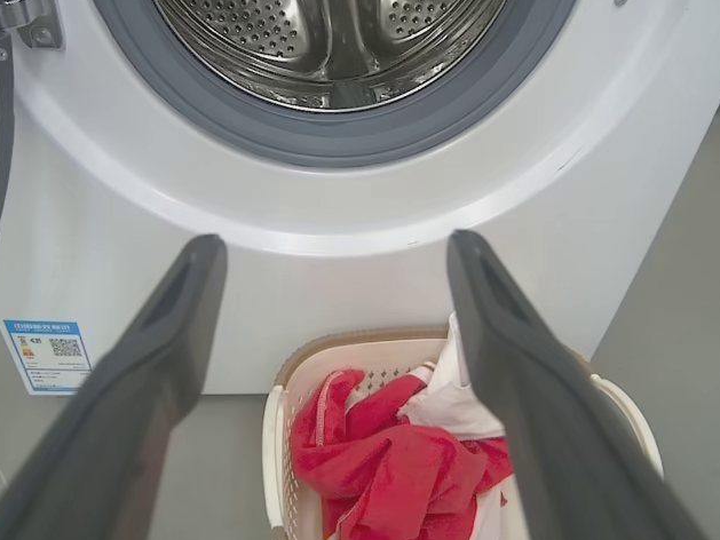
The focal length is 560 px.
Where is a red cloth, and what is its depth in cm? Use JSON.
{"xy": [397, 477], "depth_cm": 41.3}
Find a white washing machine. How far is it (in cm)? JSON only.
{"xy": [326, 6], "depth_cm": 76.8}
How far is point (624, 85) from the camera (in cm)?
43.1
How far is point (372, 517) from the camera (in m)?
0.418
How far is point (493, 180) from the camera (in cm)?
48.1
